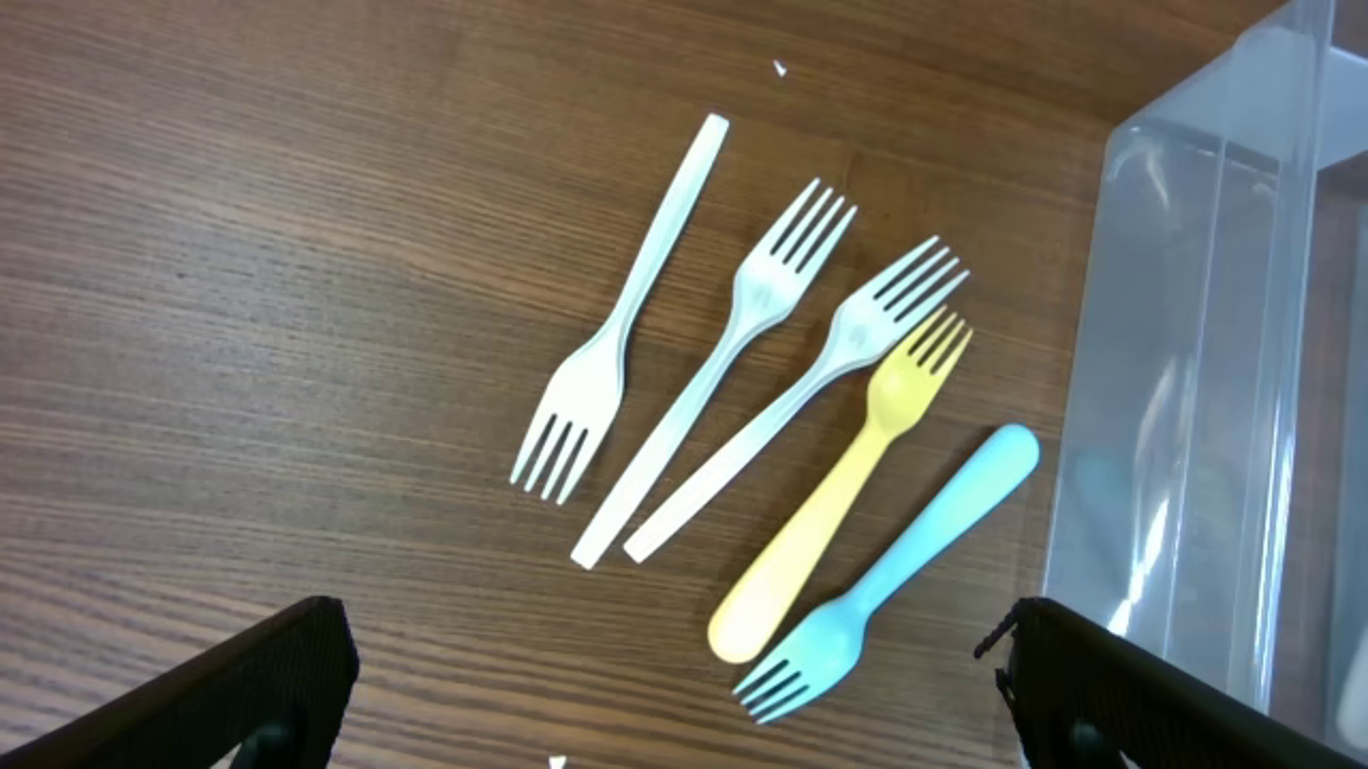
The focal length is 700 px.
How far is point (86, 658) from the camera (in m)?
0.219
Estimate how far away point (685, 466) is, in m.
0.261
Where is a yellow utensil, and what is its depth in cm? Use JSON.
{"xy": [920, 364], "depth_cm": 28.2}
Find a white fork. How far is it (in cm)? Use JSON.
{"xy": [776, 274], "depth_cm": 27.4}
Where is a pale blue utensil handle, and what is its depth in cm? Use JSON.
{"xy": [999, 466], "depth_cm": 27.6}
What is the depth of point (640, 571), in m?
0.253
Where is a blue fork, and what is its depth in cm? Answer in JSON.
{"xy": [815, 654], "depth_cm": 24.8}
